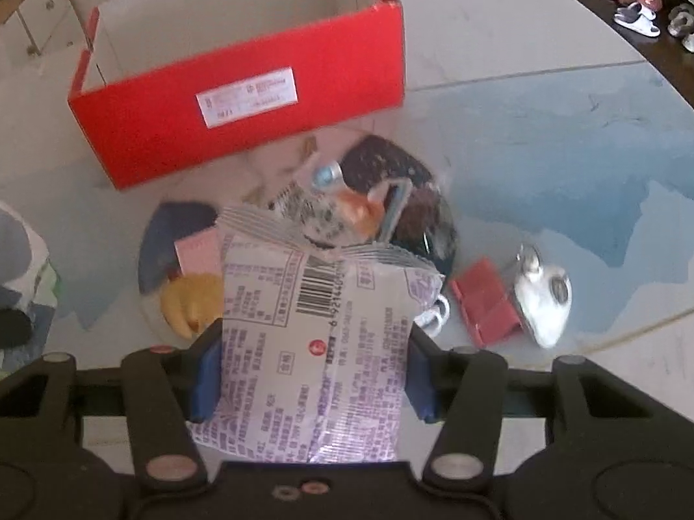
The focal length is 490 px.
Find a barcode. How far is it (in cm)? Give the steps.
Position in the image: (318, 286)
Opposite edges: (313, 314), (323, 261)
Size in pixels = sqrt((323 - 313)^2 + (314 - 261)^2) = 54 px
True size: about 1.5 cm
Distance from the camera = focal length * true size / size in pixels = 490 * 1.5 / 54 = 13.6 cm
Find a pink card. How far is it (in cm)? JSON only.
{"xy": [198, 251], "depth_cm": 35.4}
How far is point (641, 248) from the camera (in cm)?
30.6
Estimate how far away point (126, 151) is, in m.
0.393
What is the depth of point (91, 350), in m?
0.319
